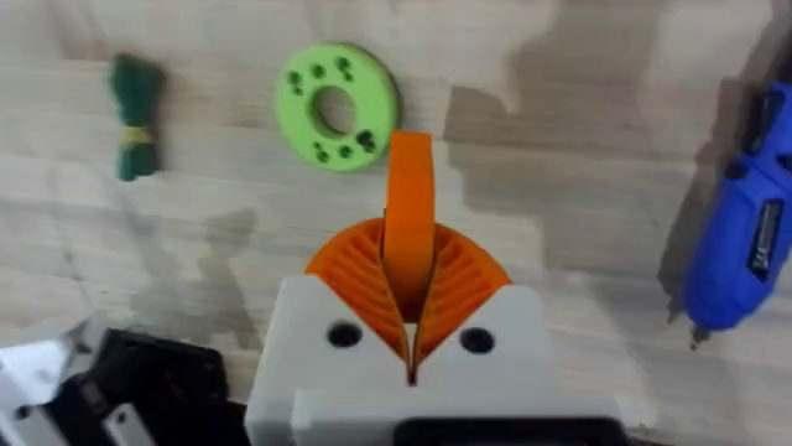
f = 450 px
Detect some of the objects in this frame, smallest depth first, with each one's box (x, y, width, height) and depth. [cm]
blue rotary tool: [683, 82, 109, 267]; 27.2 cm
green ring: [276, 43, 122, 128]; 30.3 cm
green string bundle: [109, 55, 56, 126]; 34.4 cm

